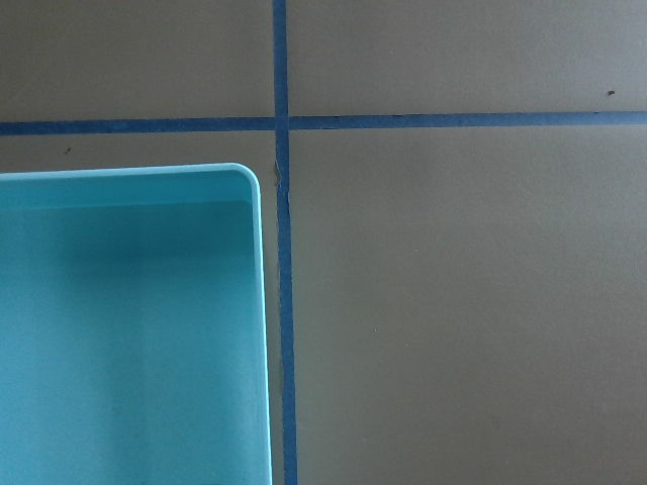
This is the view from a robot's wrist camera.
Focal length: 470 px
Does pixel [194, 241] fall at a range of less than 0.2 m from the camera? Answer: No
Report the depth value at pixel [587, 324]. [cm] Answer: 36.9 cm
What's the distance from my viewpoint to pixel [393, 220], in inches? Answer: 14.2 in
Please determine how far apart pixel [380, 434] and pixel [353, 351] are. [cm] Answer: 6.8 cm
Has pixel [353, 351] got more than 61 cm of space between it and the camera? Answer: No
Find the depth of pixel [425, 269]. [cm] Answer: 36.2 cm
